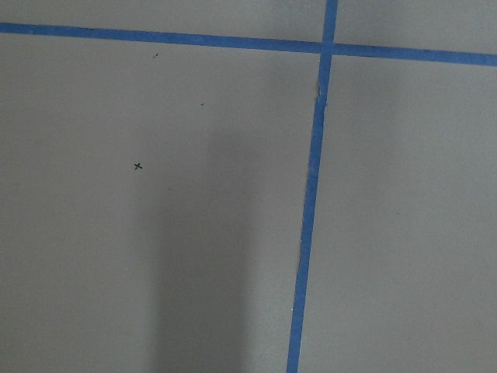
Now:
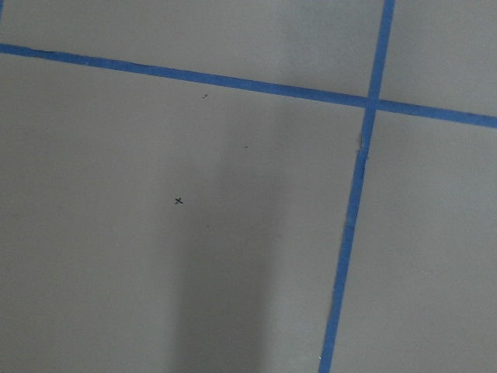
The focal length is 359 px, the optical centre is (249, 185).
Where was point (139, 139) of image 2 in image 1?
[92, 106]
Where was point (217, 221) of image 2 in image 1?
[180, 183]
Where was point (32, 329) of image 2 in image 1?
[4, 307]
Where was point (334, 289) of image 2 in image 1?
[302, 240]
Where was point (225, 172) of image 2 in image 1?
[183, 132]
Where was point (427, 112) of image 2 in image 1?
[383, 52]
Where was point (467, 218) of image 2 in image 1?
[430, 158]
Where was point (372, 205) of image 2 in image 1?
[334, 153]
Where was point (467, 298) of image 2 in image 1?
[435, 237]
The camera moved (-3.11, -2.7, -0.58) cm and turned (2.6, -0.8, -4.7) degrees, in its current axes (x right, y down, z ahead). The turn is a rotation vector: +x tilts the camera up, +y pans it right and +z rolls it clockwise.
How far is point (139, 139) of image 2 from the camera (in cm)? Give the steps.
Match in image 1: (92, 106)
Lens distortion: small
With the camera's turn undone = (92, 106) rotated by (-2.6, 0.8, 4.7) degrees = (106, 111)
Shift in x = 106 - 139 = -33 px
Pixels from centre = 106 - 249 = -143 px
Depth = (focal length * move right - pixels from centre * move ahead) / shift = (359 * (-3.11) - (-143) * (-0.58)) / (-33) = (-1116.49 - 82.94) / (-33) = -1199.43 / (-33) = 36.3 cm
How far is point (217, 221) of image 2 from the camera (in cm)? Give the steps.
Match in image 1: (180, 183)
Lens distortion: small
With the camera's turn undone = (180, 183) rotated by (-2.6, 0.8, 4.7) degrees = (185, 194)
Shift in x = 185 - 217 = -32 px
Pixels from centre = 185 - 249 = -64 px
Depth = (focal length * move right - pixels from centre * move ahead) / shift = (359 * (-3.11) - (-64) * (-0.58)) / (-32) = (-1116.49 - 37.12) / (-32) = -1153.61 / (-32) = 36.1 cm
